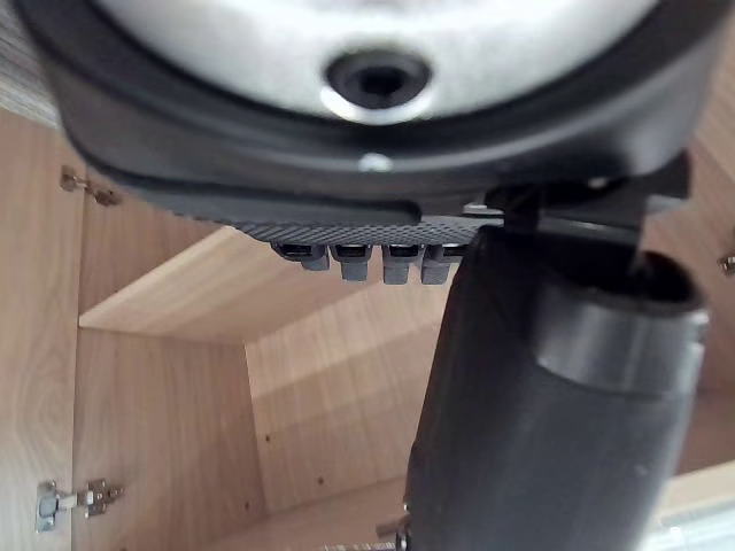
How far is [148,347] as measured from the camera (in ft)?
1.680

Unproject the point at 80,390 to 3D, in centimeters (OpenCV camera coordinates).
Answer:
(-37.6, 12.1, 42.5)

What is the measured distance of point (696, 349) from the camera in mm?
46

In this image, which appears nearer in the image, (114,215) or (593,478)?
(593,478)

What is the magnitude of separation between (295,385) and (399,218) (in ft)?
1.946

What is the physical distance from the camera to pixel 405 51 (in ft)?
0.129

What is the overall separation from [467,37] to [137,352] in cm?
59.5

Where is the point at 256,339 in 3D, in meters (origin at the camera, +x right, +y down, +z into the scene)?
(-0.240, 0.087, 0.653)

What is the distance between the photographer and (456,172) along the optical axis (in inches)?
1.93

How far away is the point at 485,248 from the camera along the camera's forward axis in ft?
0.203

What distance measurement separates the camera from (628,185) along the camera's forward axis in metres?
0.051

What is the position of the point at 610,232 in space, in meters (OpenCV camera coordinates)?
(0.033, -0.009, 0.050)

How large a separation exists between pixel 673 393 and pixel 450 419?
3.6cm

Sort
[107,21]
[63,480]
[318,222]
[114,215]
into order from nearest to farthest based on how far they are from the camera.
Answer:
[107,21], [318,222], [63,480], [114,215]

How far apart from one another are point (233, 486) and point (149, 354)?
23.8 cm

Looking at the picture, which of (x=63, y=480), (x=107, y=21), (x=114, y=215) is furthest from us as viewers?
(x=114, y=215)

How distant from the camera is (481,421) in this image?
6.1 cm

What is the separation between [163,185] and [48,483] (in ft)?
1.657

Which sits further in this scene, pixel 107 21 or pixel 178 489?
pixel 178 489

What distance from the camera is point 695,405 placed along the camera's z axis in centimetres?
35.4

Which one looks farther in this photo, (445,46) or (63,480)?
(63,480)

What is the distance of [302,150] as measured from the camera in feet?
0.152
